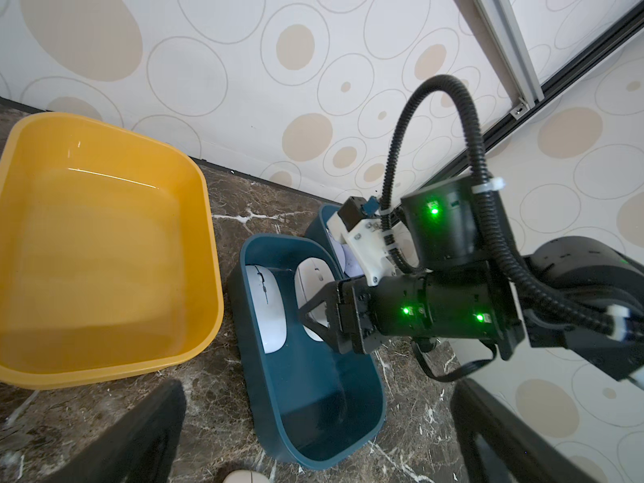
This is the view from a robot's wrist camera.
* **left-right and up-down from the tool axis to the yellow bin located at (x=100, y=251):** 22.1 centimetres left / 4.5 centimetres down
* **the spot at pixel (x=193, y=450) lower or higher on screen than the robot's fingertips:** lower
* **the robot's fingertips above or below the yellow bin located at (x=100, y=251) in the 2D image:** below
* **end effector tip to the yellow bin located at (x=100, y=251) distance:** 28.9 centimetres
